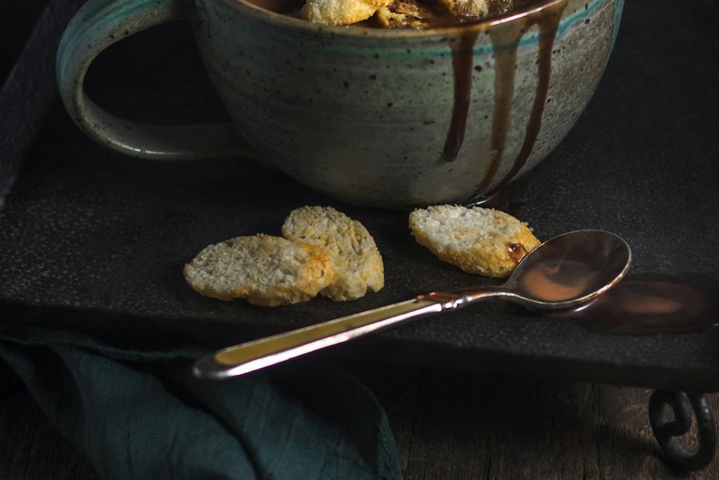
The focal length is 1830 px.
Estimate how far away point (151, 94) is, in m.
0.624
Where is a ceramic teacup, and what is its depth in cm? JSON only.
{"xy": [375, 73], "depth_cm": 50.5}
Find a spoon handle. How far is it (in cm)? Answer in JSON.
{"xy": [317, 337], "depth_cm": 48.4}
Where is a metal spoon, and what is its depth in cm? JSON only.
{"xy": [527, 285], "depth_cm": 51.4}
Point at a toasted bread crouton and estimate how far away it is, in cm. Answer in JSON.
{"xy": [261, 270], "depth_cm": 51.6}
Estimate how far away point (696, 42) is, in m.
0.637
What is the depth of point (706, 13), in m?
0.653
